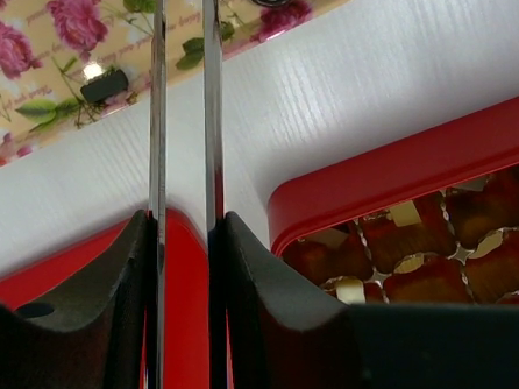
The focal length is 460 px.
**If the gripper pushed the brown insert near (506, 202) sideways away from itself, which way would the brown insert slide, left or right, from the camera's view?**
Right

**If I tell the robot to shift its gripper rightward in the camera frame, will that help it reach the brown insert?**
Yes

